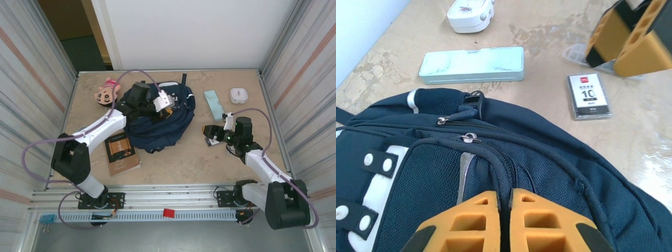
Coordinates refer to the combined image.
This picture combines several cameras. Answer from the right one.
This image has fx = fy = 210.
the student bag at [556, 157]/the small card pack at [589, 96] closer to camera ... the student bag
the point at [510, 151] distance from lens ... 13.5 centimetres
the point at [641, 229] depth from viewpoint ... 11.4 centimetres
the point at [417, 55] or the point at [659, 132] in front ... the point at [659, 132]
